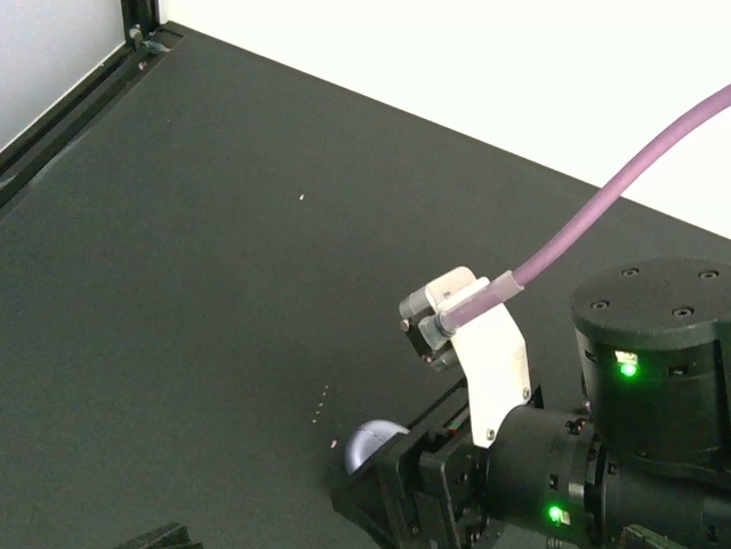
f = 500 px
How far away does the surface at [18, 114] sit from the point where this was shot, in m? 0.470 meters.
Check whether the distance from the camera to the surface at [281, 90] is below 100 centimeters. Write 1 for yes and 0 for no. 1
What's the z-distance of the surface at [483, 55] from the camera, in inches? 21.0 inches.
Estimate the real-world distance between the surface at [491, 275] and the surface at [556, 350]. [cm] 9.1 centimeters.
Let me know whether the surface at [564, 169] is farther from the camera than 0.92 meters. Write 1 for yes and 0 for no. 0
